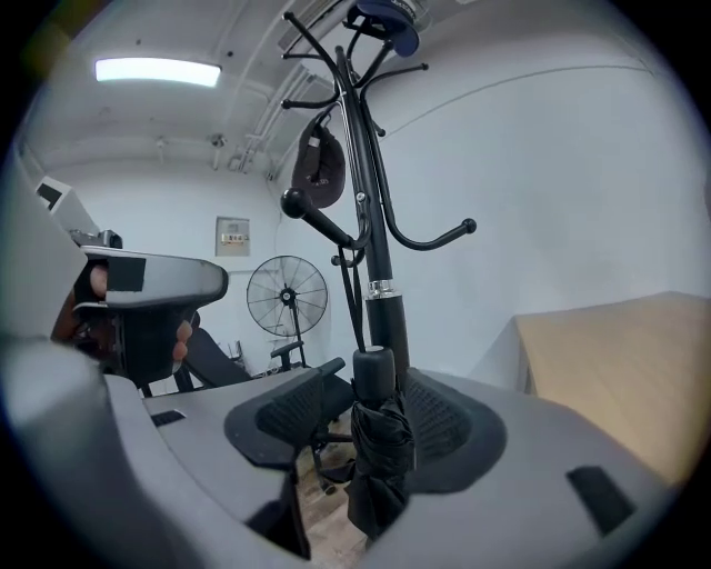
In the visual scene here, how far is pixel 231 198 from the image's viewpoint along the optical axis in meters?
2.012

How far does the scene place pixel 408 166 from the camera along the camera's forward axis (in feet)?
3.315

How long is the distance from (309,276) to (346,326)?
62.9 centimetres

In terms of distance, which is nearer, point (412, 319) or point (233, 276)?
point (412, 319)

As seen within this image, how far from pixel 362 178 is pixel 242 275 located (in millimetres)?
2488

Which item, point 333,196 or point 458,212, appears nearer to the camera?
point 333,196

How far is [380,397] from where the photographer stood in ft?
0.462

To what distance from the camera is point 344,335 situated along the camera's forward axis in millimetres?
1585

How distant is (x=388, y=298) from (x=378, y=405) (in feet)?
0.388

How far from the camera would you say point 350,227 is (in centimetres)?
144.7

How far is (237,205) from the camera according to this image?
2.072 m

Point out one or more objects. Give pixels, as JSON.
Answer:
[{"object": "folded black umbrella", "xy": [378, 468]}]

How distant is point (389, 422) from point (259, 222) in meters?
2.903

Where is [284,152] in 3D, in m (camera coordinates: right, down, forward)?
(-1.127, -2.122, 2.072)

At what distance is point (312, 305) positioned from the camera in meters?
1.681

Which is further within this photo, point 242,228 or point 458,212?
point 242,228

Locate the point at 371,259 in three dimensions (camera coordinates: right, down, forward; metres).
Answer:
(0.018, -0.038, 0.213)

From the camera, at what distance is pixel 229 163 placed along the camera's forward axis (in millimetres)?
1866
